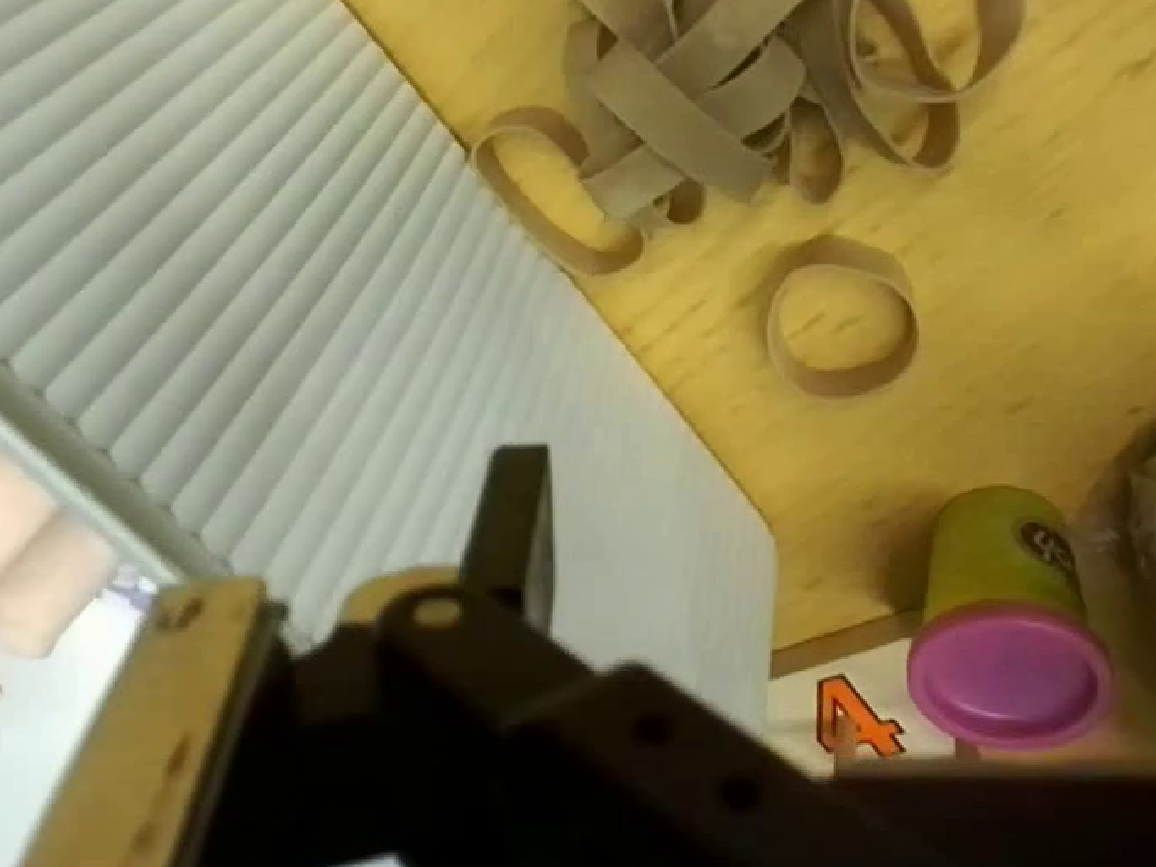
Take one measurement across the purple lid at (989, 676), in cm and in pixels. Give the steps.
Real size ≈ 5.1 cm
Edge pixels: (908, 676), (1111, 676)
Size in pixels = 1111 - 908 = 203 px
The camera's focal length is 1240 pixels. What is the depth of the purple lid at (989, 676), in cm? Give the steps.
Depth = focal length * real size / size in pixels = 1240 * 5.1 / 203 = 31.2 cm
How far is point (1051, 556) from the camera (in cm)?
33.2
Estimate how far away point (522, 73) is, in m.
0.301
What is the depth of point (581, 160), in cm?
30.9
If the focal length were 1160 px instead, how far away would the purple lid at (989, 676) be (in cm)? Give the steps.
Depth = focal length * real size / size in pixels = 1160 * 5.1 / 203 = 29.1 cm
